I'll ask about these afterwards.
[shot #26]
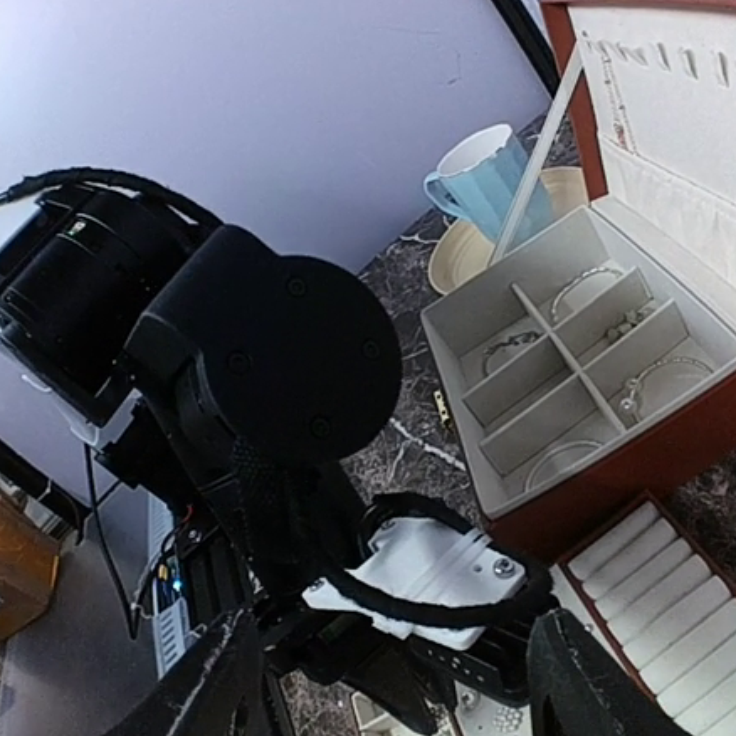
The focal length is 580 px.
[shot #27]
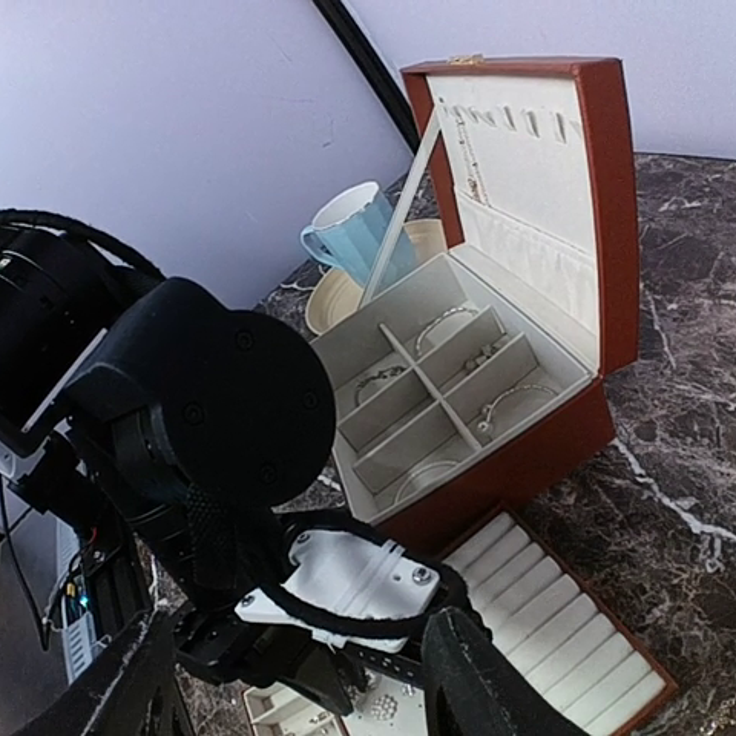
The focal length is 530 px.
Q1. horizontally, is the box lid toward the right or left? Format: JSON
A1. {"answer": "right"}

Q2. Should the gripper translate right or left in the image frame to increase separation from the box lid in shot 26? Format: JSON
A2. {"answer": "left"}

